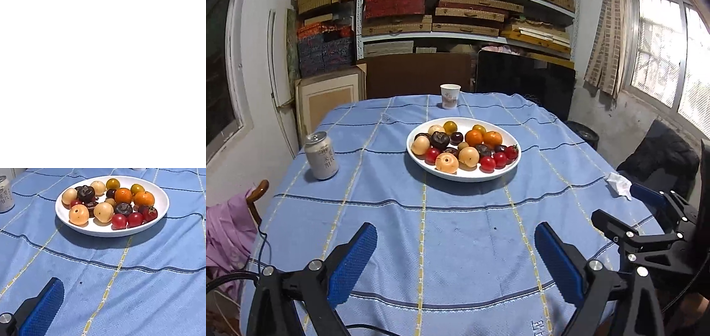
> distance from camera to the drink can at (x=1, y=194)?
44.0 cm.
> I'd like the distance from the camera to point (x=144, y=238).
35.3 cm.
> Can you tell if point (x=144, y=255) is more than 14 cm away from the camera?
Yes.
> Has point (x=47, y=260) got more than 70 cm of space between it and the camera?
No.
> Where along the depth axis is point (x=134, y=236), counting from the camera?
36.0 cm.
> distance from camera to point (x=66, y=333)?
22.7 cm.
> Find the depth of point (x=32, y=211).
45.2 cm.
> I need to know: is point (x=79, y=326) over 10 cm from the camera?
Yes.
